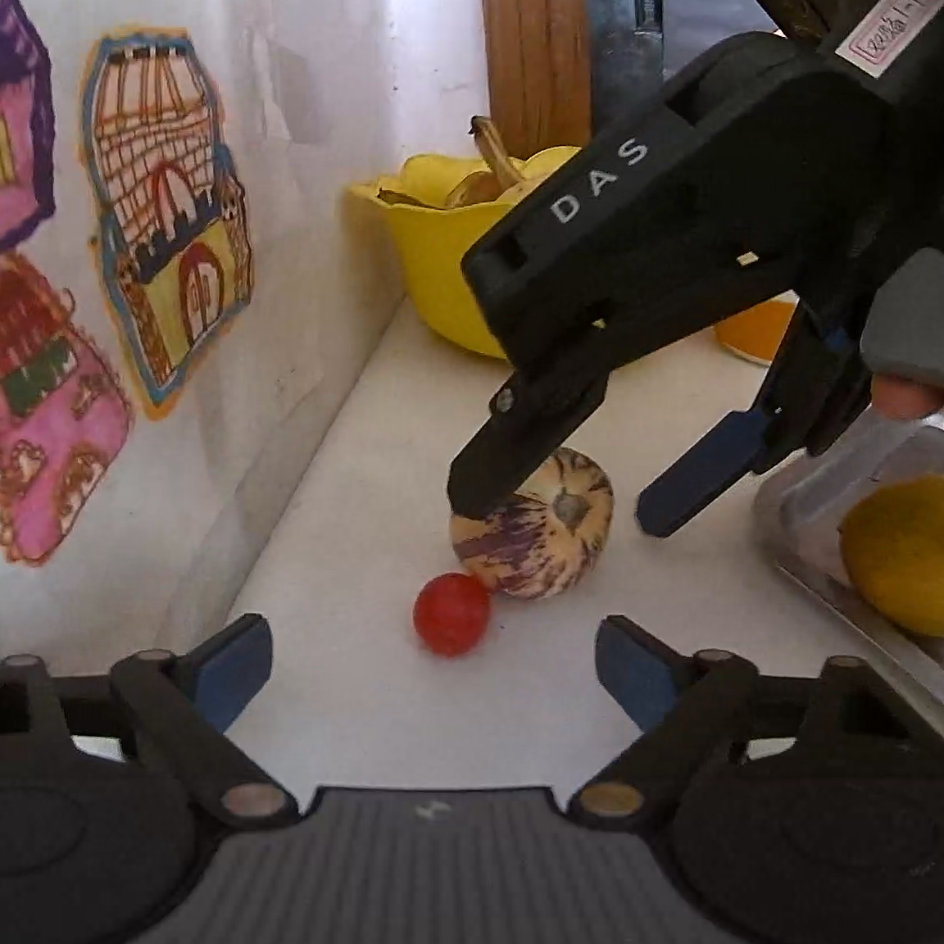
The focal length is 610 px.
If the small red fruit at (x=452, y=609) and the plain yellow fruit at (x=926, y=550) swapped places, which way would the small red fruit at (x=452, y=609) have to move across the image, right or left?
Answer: right
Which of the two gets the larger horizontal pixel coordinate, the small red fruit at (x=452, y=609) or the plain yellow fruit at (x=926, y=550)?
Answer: the plain yellow fruit
